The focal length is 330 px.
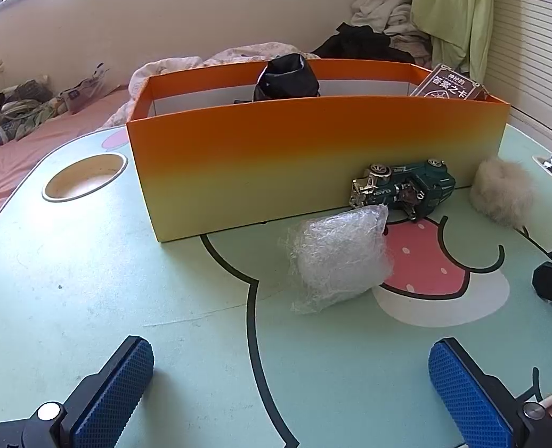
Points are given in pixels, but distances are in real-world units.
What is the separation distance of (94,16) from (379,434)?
1.439 metres

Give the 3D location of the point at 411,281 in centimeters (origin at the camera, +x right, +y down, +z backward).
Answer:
(6.4, 2.7, -14.6)

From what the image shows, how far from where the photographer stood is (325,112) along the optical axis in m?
0.153

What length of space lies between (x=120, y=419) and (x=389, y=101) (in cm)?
17.9

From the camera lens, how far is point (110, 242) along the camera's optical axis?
0.171 m

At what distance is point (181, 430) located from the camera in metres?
0.091

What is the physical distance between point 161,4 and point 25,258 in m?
1.249

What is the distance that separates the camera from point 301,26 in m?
1.189

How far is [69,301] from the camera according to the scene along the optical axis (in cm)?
13.6

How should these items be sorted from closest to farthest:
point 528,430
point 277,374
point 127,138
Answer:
point 528,430 < point 277,374 < point 127,138

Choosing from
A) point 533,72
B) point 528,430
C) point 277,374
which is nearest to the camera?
point 528,430

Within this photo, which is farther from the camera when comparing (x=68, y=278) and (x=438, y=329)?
(x=68, y=278)

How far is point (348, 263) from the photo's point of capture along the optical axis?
4.98 inches

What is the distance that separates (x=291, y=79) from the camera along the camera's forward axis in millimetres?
190

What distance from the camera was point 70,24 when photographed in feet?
3.029

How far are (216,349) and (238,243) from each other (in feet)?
0.207

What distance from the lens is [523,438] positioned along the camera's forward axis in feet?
0.156

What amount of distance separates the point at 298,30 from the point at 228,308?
1.361m

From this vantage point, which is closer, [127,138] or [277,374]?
[277,374]

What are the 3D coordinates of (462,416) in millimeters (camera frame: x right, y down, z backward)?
(56, 57, -74)

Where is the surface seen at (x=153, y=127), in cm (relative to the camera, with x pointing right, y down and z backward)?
(-5.3, -4.3, -13.2)

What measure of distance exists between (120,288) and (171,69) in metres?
0.644

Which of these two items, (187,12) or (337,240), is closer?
(337,240)
